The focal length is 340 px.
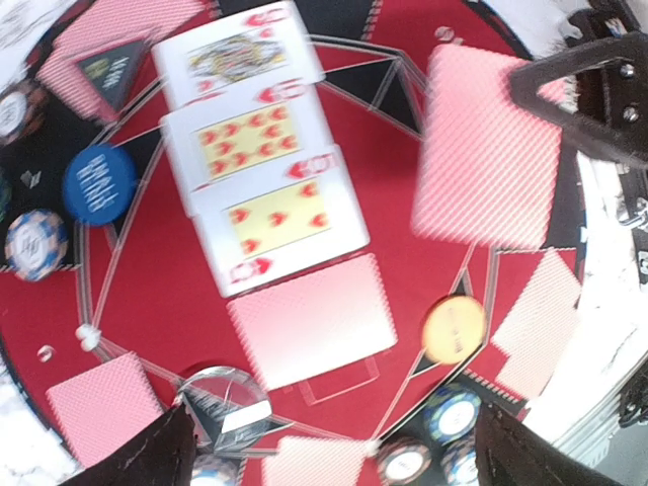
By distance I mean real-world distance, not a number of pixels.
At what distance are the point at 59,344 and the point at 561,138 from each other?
321 mm

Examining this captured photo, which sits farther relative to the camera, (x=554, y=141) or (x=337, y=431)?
(x=337, y=431)

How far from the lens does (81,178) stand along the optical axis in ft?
0.538

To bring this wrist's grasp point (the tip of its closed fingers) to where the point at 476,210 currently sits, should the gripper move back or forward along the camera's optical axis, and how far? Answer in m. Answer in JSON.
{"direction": "forward", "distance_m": 0.054}

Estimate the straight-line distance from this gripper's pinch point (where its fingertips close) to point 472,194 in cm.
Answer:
11.4

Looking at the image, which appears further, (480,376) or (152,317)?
(480,376)

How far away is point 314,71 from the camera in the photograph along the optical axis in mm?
186

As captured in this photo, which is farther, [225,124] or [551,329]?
[551,329]

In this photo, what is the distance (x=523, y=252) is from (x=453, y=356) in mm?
93

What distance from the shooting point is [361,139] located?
0.196 metres

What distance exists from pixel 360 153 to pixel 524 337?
0.619 feet

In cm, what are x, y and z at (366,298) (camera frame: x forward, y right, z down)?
(20.6, 2.2, 2.9)

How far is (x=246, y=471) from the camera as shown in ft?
0.676

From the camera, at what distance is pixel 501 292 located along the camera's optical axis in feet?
0.738

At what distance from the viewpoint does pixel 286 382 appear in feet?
0.667

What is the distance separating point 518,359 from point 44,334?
35.2 centimetres

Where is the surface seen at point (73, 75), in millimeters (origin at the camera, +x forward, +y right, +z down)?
(155, -164, -111)

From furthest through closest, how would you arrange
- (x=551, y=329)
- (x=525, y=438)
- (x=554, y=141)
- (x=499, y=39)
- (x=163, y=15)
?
(x=551, y=329) → (x=499, y=39) → (x=163, y=15) → (x=554, y=141) → (x=525, y=438)

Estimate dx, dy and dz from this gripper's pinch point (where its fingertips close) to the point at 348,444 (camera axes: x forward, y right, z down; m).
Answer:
(0.124, 0.012, 0.086)

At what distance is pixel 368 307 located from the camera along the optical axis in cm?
20.7

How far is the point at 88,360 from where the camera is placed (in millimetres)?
179

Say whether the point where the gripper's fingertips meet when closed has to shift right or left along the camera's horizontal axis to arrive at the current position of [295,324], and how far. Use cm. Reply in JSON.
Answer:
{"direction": "left", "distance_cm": 2.2}

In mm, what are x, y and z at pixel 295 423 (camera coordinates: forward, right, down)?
(208, -24, 116)

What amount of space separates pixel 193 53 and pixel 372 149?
0.125 meters

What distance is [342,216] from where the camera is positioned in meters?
0.198

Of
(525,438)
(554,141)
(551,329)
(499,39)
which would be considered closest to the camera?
(525,438)

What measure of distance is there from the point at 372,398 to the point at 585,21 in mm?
349
